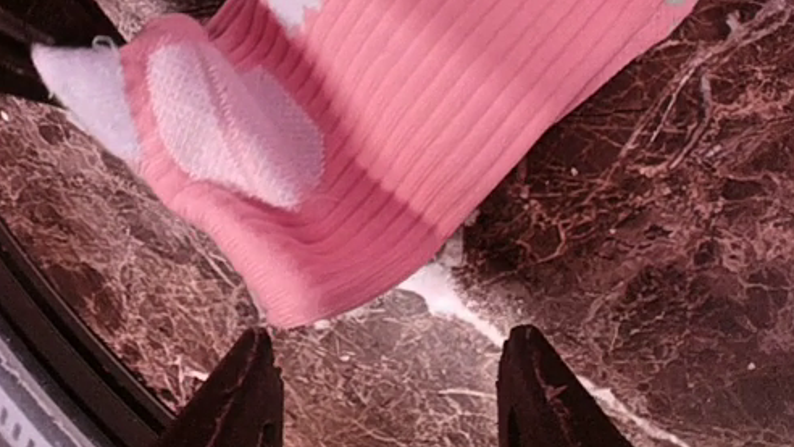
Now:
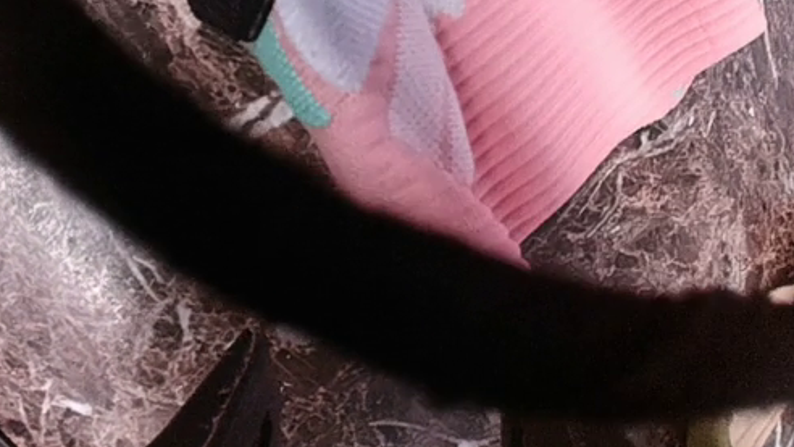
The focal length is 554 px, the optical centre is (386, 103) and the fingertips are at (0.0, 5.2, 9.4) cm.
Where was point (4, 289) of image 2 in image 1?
[136, 291]
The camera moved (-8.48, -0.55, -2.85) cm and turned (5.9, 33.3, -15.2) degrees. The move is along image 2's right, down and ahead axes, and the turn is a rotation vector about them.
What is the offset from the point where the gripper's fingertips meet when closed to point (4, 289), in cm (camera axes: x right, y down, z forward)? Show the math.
Same point in image 1: (136, 291)
Lens distortion: noticeable, but triangulation still works here
Corrected for the turn = (136, 291) rotated by (-5.9, -33.3, 15.2) degrees = (-639, 334)
Shift in x = -639 − 4 = -643 px
Pixels from centre = -639 − 386 = -1025 px
Depth = (focal length × move right − pixels from centre × move ahead) / shift = (554 × (-8.48) − (-1025) × (-2.85)) / (-643) = (-4697.92 − 2921.25) / (-643) = -7619.17 / (-643) = 11.8 cm
Right of the camera ≈ -10.2 cm
Down from the camera ≈ 5.0 cm
Offset = (right, down, depth) − fingertips = (-10.2, 5.0, 11.8) − (0.0, 5.2, 9.4) = (-10.2, -0.2, 2.4) cm
Is that point where the fingertips would close? no
